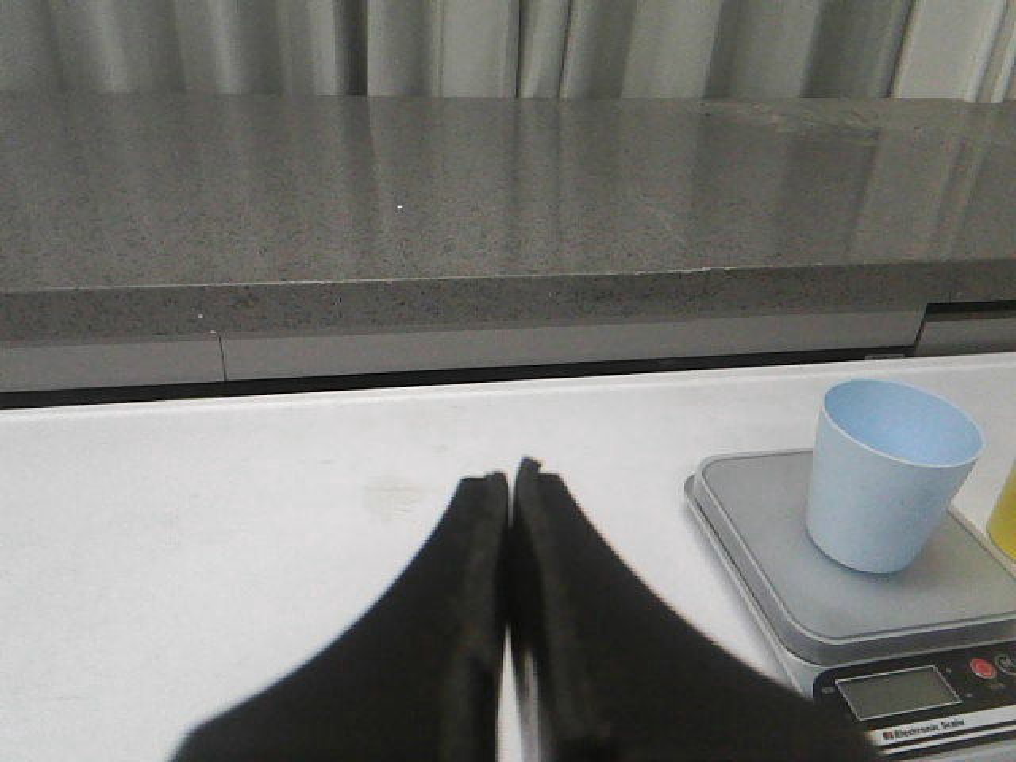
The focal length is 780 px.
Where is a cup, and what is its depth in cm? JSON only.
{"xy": [888, 494], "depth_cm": 38.3}
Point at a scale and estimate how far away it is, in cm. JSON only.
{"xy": [889, 589], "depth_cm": 40.7}
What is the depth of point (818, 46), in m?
1.205
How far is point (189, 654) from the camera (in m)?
0.400
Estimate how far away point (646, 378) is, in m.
0.649
